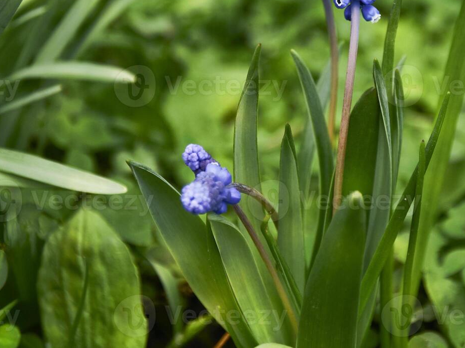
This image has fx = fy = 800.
Operator: Camera-to-long narrow leaf near (455,105) range in metres? Answer in a sentence.
Robot: It's roughly 0.356 m from the lens.
Operator: Camera-to-lower blue flower cluster near (207,184) range in metres? Answer in a sentence.
Robot: It's roughly 0.273 m from the lens.
Operator: Camera-to-flower stem near (346,105) range in metres? Answer in a sentence.
Robot: It's roughly 0.319 m from the lens.
Operator: Camera-to-spot at pixel (108,263) range in metres? Answer in a sentence.
Robot: It's roughly 0.366 m from the lens.
Operator: Camera-to-spot at pixel (61,175) range in metres? Answer in a sentence.
Robot: It's roughly 0.355 m from the lens.
Operator: Camera-to-spot at pixel (348,269) range in metres? Answer in a sentence.
Robot: It's roughly 0.295 m from the lens.
Operator: What's the distance from my viewpoint to the spot at pixel (5,260) in metres? Tell me briefly.
Robot: Estimated at 0.366 m.
